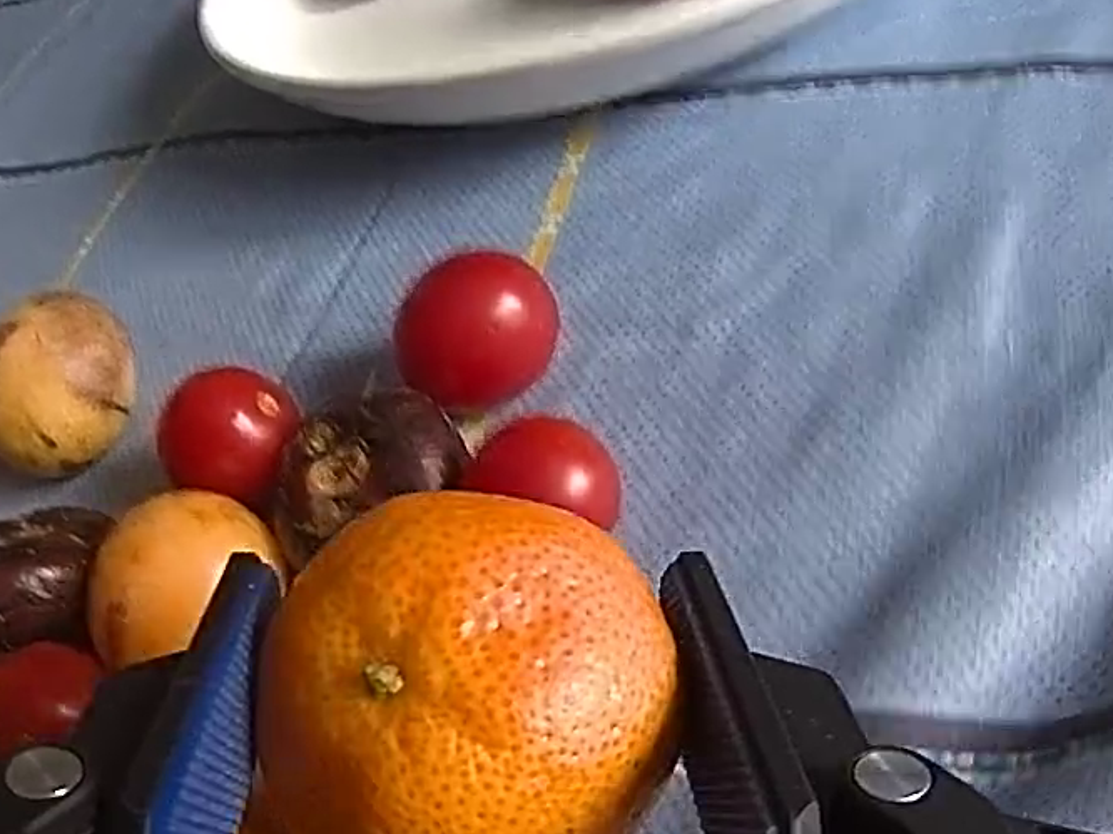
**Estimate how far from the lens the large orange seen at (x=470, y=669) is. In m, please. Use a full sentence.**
Looking through the camera, the large orange seen at (x=470, y=669) is about 0.092 metres away.

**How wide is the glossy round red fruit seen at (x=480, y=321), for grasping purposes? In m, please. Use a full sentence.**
The estimated width of the glossy round red fruit seen at (x=480, y=321) is 0.031 metres.

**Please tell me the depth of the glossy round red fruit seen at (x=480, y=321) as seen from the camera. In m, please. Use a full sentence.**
Seen from the camera, the glossy round red fruit seen at (x=480, y=321) lies at a depth of 0.193 metres.

